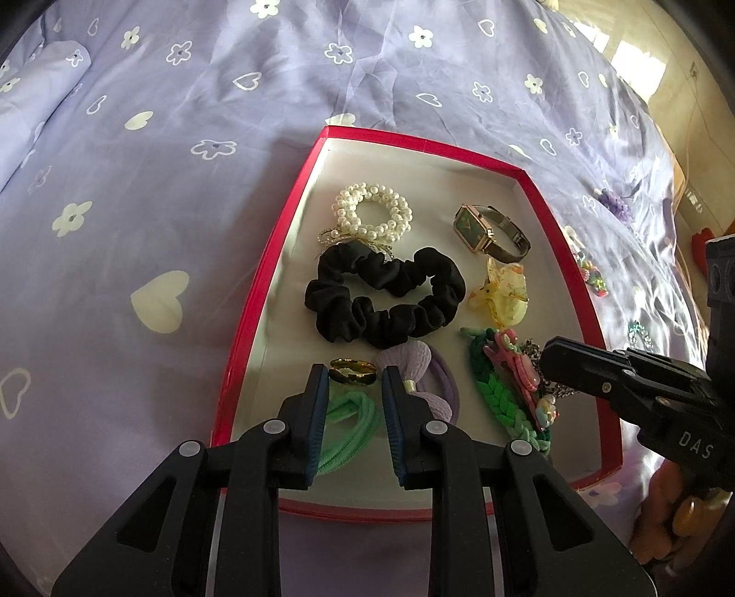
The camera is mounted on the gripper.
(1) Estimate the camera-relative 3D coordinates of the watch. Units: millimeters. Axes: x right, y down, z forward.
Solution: (86, -57, 187)
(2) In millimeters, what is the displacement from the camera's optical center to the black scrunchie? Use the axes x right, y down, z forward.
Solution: (-5, 7, 134)
